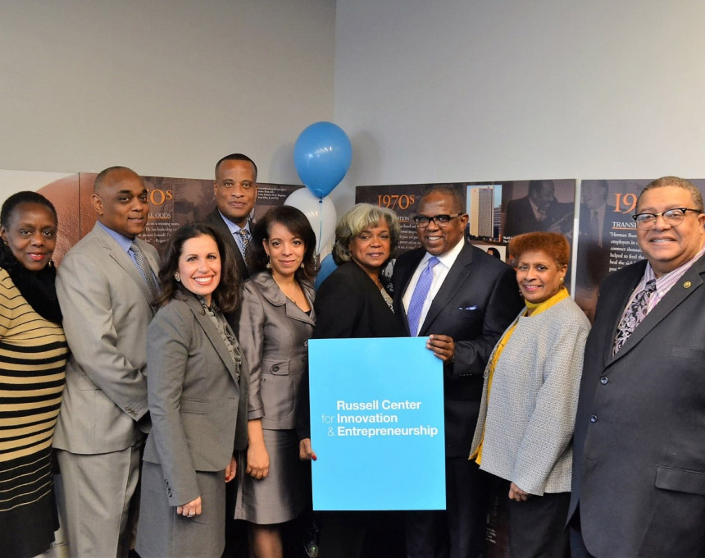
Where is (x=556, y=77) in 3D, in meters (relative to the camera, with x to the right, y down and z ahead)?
(1.17, -1.16, 3.52)

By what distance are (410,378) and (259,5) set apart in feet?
11.0

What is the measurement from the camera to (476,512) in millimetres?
2811

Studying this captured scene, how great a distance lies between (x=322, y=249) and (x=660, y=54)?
2.47 metres

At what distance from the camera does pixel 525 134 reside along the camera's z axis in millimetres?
3701

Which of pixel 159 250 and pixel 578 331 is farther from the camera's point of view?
pixel 159 250

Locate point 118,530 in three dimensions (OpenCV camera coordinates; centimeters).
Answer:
(-102, 110, 267)

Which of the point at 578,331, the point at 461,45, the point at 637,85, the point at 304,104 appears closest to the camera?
the point at 578,331

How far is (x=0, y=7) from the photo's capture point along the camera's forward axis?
3428 mm

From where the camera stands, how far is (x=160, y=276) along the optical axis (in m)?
2.44

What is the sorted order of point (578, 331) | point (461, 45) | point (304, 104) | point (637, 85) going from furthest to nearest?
point (304, 104) → point (461, 45) → point (637, 85) → point (578, 331)

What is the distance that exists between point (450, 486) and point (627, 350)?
3.71 ft

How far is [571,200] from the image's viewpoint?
3426mm

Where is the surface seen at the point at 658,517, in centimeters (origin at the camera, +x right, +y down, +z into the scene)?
(101, 79, 203)

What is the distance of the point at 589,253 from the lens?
132 inches

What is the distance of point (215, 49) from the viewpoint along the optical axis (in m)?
4.42

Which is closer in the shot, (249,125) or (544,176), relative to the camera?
(544,176)

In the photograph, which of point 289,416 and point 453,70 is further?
point 453,70

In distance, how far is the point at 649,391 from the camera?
79.3 inches

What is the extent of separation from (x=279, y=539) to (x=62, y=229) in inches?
85.4

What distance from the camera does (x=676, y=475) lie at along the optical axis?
6.52ft

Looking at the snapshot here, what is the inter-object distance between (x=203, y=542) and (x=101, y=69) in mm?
2963

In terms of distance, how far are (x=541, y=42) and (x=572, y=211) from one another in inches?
40.5
